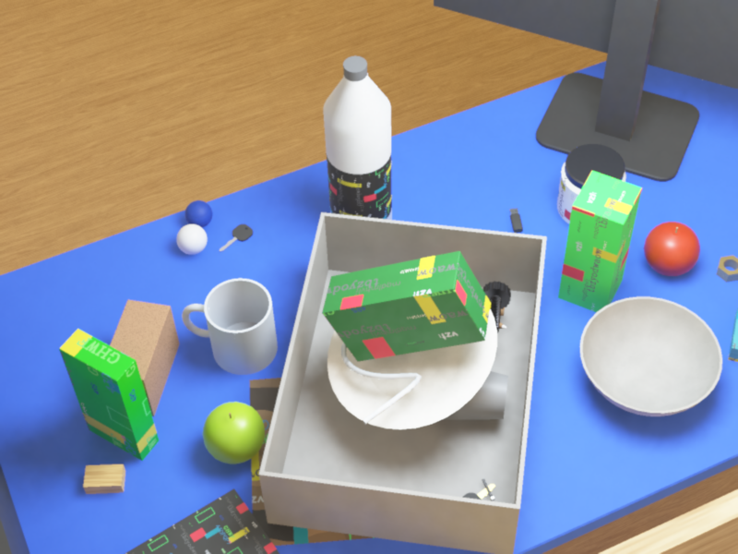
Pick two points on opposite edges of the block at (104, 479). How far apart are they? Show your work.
True span ≈ 5.1 cm
Edge pixels: (84, 479), (124, 479)
Apparent span = 124 - 84 = 40 px
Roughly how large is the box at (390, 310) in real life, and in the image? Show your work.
True span ≈ 19.1 cm
Edge pixels: (329, 322), (484, 293)
Apparent span = √((484 - 329)² + (322 - 293)²) = 158 px
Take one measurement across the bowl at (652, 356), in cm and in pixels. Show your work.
True span ≈ 17.7 cm
Edge pixels: (581, 356), (721, 356)
Apparent span = 721 - 581 = 140 px
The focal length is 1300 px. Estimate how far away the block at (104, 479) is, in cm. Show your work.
Depth = focal length × true span / apparent span = 1300 × 5.1 / 40 = 165.7 cm
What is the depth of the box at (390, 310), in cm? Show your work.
Depth = focal length × true span / apparent span = 1300 × 19.1 / 158 = 157.2 cm
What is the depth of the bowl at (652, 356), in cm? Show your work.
Depth = focal length × true span / apparent span = 1300 × 17.7 / 140 = 164.4 cm
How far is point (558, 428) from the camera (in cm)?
165.8
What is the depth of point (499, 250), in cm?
172.8
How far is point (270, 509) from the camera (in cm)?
155.5
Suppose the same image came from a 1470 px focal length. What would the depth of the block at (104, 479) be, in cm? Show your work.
Depth = focal length × true span / apparent span = 1470 × 5.1 / 40 = 187.4 cm
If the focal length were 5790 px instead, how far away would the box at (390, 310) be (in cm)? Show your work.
Depth = focal length × true span / apparent span = 5790 × 19.1 / 158 = 699.9 cm
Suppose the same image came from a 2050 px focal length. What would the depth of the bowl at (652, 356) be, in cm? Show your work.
Depth = focal length × true span / apparent span = 2050 × 17.7 / 140 = 259.2 cm
